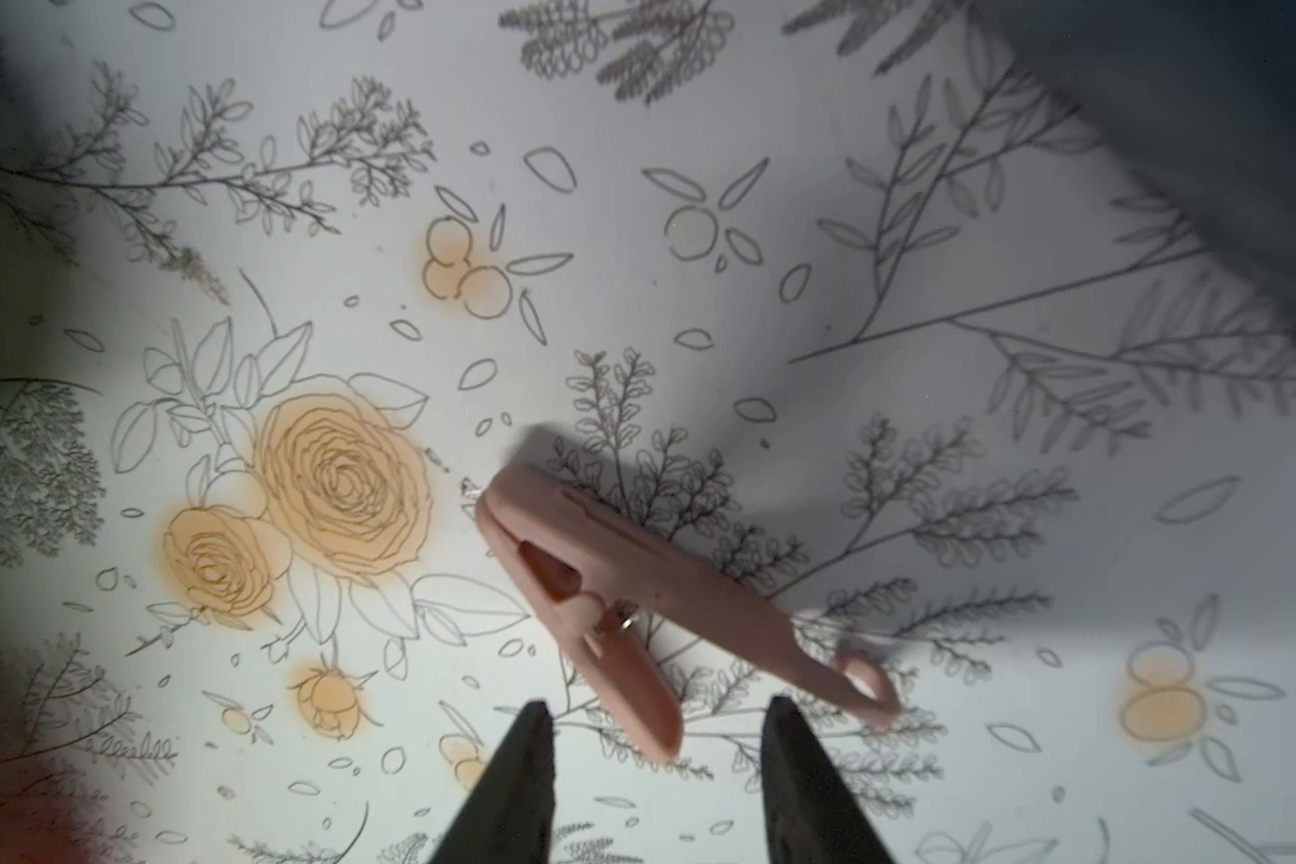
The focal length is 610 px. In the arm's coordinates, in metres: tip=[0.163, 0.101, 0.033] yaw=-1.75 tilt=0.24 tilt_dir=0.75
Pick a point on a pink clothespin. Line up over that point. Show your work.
Pink clothespin: at (621, 580)
Spot straight below the gripper: (679, 624)
Gap right in the picture ≈ -0.008 m
Gap up in the picture ≈ 0.017 m
Picture right, in the arm's axes = (cos(yaw), sin(yaw)) = (cos(-1.75), sin(-1.75)) = (-0.178, -0.984)
Picture up, in the arm's axes = (-sin(yaw), cos(yaw)) = (0.984, -0.178)
Move = gap right × picture right + gap up × picture up = -0.008 × (-0.178, -0.984) + 0.017 × (0.984, -0.178) = (0.018, 0.005) m
Target = tip + move = (0.163, 0.101) + (0.018, 0.005) = (0.181, 0.106) m
Length of the move = √(0.018² + 0.005²) = 0.019 m
Already lined up (within 0.02 m)? 0.019 < 0.02, so yes
